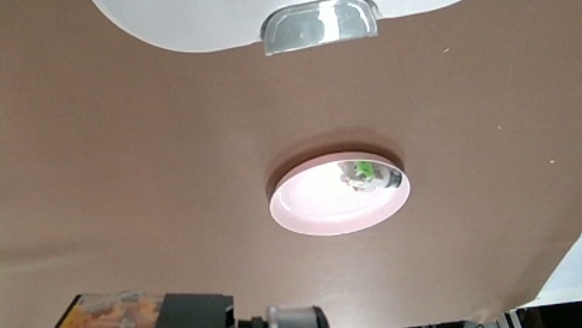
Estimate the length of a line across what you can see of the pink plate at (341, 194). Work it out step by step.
Physical span ≈ 17.4 cm
Edges: (271, 205), (409, 182)
Span in pixels = √((409 − 271)² + (205 − 182)²) = 140 px
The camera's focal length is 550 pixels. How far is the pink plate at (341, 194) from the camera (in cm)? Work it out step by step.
Depth = focal length × physical span ÷ span in pixels = 550 × 17.4 ÷ 140 = 68.4 cm
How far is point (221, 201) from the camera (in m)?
0.724
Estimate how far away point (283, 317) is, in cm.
13.6
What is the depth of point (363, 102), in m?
0.583
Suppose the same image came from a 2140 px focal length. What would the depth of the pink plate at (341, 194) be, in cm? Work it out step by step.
Depth = focal length × physical span ÷ span in pixels = 2140 × 17.4 ÷ 140 = 266.0 cm
